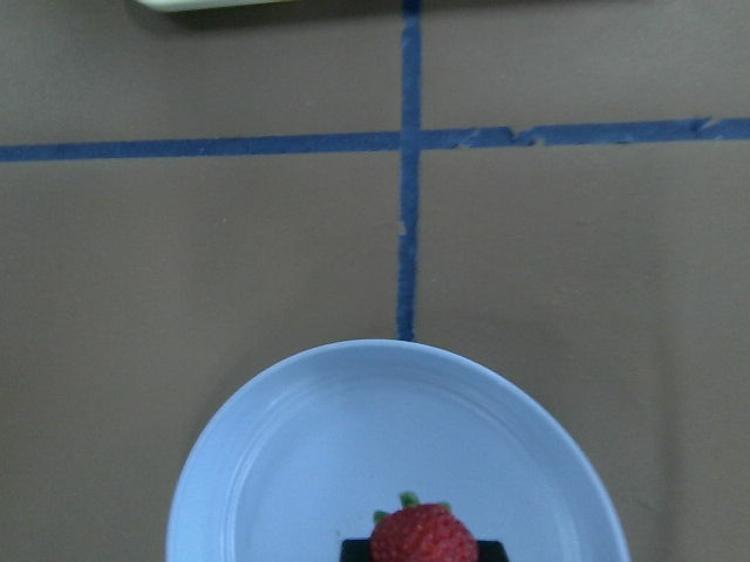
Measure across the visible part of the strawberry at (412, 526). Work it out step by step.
Actual size ~ 2.5 cm
Edge pixels: (375, 526), (465, 526)
Apparent size = 465 - 375 = 90 px
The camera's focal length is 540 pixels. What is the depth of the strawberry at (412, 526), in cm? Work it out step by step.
Distance from the camera = focal length * actual size / apparent size = 540 * 2.5 / 90 = 15.0 cm
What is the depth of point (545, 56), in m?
0.258
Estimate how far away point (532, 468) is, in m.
0.241
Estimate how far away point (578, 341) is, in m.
0.246
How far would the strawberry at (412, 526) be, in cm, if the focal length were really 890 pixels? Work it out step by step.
Distance from the camera = focal length * actual size / apparent size = 890 * 2.5 / 90 = 24.7 cm
